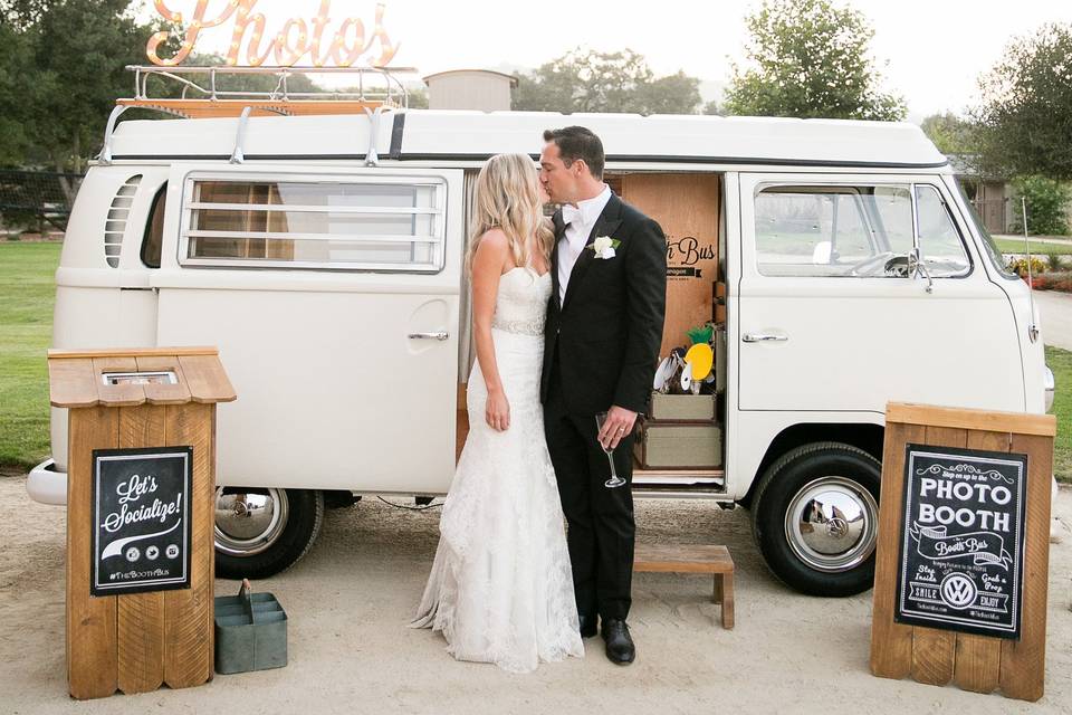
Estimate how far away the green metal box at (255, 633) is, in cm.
459.4
